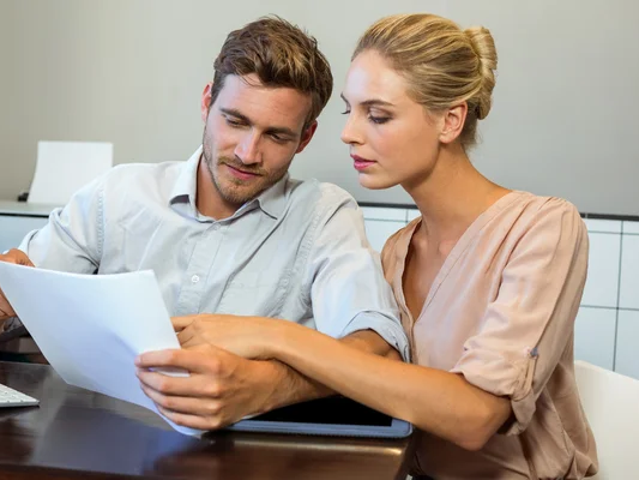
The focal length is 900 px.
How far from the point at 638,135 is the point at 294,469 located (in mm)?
2557

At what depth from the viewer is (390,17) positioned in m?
1.56

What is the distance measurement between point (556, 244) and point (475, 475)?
0.40m

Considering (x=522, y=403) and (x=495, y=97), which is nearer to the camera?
(x=522, y=403)

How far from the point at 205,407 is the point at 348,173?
7.44 ft

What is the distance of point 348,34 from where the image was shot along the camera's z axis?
10.7ft

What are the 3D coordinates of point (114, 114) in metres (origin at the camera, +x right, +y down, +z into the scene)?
(-0.78, -0.48, 3.41)

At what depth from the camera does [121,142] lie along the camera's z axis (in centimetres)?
341

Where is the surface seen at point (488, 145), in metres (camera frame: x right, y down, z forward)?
(0.61, -0.34, 3.22)

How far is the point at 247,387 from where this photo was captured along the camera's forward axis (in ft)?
3.66

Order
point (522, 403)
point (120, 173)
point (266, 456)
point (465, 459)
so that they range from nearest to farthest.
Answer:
point (266, 456) < point (522, 403) < point (465, 459) < point (120, 173)

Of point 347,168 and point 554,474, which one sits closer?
point 554,474

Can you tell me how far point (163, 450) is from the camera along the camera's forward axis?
1.03 m

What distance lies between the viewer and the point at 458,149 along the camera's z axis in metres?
1.56

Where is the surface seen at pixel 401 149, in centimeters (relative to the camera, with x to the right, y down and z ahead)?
(13, -15, 149)

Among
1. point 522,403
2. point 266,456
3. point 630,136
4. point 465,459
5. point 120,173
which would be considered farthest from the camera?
point 630,136

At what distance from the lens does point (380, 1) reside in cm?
325

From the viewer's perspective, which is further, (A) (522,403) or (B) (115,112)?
(B) (115,112)

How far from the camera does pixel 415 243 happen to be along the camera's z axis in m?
1.67

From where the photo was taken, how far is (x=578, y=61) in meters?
3.19

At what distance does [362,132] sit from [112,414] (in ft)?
2.05

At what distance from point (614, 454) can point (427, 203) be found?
550 millimetres

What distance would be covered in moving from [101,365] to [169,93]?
2.35m
